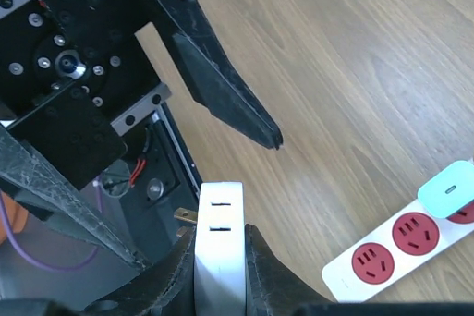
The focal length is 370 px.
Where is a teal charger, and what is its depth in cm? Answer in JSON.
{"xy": [459, 183], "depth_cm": 25.4}
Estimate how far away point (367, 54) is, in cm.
37.7
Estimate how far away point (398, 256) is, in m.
0.314
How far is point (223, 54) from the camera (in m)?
0.170
